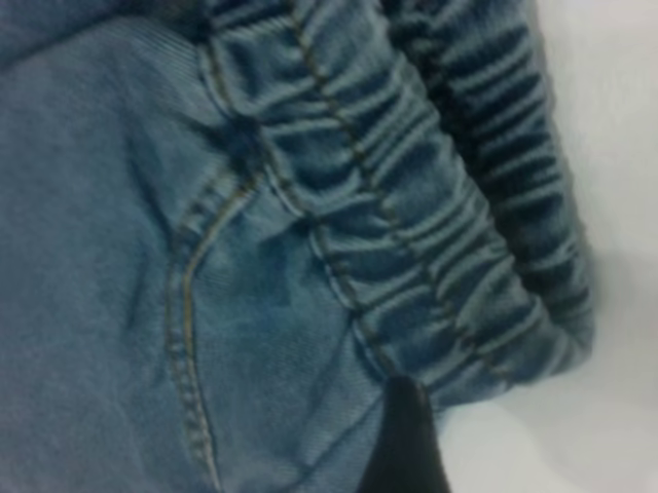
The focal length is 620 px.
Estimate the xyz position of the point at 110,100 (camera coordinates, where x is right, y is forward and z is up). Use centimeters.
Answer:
(-5.5, 16.1, 3.9)

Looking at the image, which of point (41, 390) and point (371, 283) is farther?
point (41, 390)

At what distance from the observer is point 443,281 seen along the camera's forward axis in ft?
0.436

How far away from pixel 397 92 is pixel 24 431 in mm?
189

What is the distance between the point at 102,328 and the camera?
19.9 centimetres

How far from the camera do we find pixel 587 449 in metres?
0.151

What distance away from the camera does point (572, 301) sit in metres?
0.129

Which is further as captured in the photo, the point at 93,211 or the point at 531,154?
the point at 93,211

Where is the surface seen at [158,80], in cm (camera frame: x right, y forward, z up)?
(-4.0, 15.0, 4.1)

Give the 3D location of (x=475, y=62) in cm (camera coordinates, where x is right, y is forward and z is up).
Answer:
(3.0, 12.7, 3.8)

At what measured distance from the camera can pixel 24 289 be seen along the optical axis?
0.202 metres

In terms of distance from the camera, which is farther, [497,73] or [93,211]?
[93,211]

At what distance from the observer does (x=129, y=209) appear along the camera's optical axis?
177mm

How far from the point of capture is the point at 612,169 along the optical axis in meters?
0.131

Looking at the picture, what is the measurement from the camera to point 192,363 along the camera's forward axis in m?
0.189

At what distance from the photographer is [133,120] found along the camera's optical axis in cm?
15.9

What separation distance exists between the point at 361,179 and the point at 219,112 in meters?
0.038

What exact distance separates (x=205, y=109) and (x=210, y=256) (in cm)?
4.1

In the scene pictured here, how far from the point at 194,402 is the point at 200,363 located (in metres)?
0.014

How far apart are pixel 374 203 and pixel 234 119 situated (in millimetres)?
39

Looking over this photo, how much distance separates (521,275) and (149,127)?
0.315 feet
